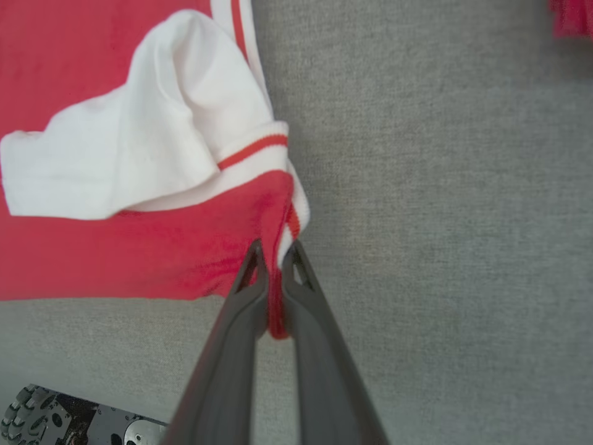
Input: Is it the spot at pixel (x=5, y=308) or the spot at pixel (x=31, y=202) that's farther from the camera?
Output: the spot at pixel (x=5, y=308)
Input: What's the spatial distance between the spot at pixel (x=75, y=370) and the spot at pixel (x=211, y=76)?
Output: 0.184 meters
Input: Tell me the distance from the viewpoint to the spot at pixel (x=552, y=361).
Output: 0.126 meters
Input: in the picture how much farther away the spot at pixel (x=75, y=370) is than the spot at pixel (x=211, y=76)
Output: 0.050 meters
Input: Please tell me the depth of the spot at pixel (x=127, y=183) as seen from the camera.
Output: 0.119 meters
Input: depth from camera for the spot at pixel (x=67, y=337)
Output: 0.162 meters
